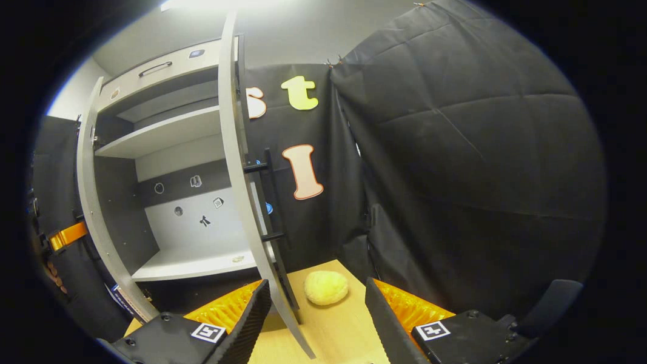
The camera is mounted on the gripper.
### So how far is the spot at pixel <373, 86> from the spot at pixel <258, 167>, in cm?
Roughly 82 cm.

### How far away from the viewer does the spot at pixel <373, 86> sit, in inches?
That's 31 in.

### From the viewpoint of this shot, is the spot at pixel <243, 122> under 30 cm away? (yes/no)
no

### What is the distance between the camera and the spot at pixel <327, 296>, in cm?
60 cm or so.

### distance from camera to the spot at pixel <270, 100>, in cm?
Roughly 93 cm from the viewpoint.

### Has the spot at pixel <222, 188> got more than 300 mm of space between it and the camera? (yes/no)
yes

